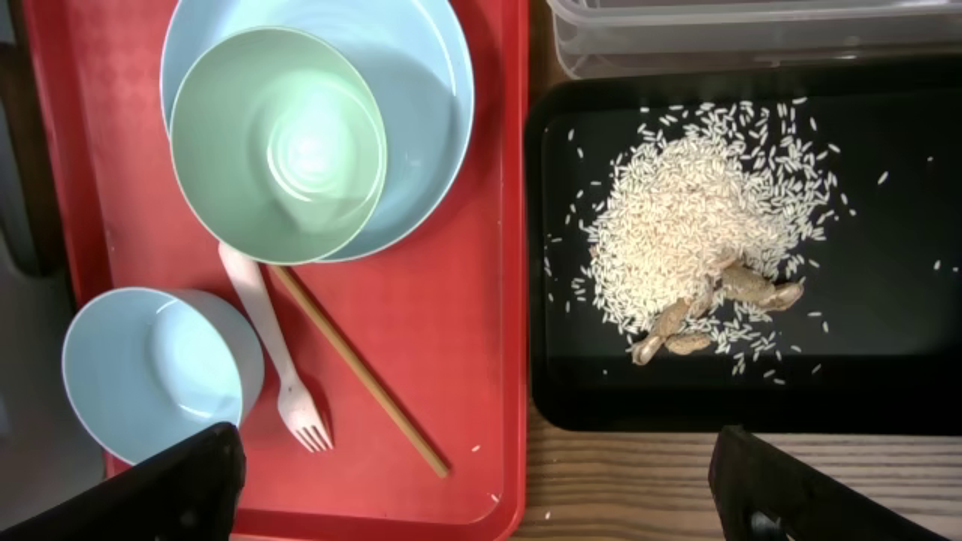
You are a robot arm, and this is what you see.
### Please report the left/right offset of the red tray at (426, 302) from the gripper. Answer in centimetres. Spell it out.
three centimetres left

### Lateral offset, tool tip to the white fork at (295, 403), in centimetres? Spell it out.
twelve centimetres left

### Q: lateral offset of the blue bowl at (161, 346) from the end effector's fingertips. Answer in centimetres. Spell it out.
twenty-two centimetres left

### how far in front of the tool tip is the white fork at (295, 403), along the approach
Answer in centimetres. Spell it out.
nineteen centimetres

